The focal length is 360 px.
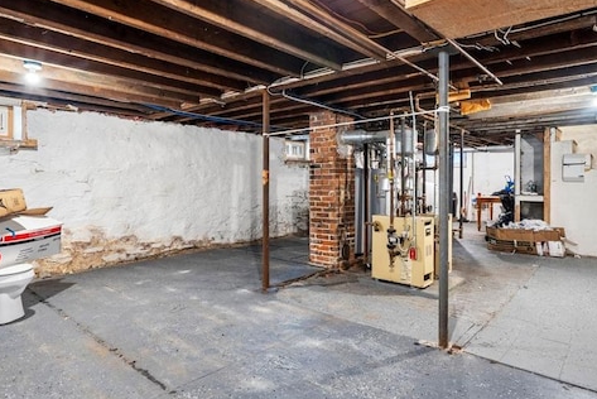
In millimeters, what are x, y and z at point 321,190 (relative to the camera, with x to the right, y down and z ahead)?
(293, -124, 4547)

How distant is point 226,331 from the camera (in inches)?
106

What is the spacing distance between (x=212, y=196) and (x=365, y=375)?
14.0 feet

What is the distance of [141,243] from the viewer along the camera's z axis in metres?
5.09

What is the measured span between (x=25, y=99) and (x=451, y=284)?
5124 mm

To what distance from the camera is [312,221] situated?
462 cm

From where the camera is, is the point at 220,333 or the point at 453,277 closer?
the point at 220,333

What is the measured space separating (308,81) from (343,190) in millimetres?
1644

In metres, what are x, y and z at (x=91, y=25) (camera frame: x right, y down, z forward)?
(-1.34, -1.13, 2.32)

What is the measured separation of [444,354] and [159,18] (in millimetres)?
2783

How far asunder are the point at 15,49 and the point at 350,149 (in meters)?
3.34

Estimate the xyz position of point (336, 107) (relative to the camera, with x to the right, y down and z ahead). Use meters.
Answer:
(0.47, -1.12, 4.33)

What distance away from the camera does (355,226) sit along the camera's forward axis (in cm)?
468

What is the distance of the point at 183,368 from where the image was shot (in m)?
2.18

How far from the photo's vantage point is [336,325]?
276cm

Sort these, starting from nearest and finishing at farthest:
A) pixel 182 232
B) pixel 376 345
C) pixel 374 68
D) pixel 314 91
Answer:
1. pixel 376 345
2. pixel 374 68
3. pixel 314 91
4. pixel 182 232

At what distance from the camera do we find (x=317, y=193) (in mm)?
4582

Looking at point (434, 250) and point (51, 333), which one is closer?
point (51, 333)

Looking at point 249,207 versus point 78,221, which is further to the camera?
point 249,207

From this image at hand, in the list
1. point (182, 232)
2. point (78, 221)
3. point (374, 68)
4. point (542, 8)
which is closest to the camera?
point (542, 8)

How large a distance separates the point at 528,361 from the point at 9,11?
11.9ft

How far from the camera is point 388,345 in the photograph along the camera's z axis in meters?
2.42

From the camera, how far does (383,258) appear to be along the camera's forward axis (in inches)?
153
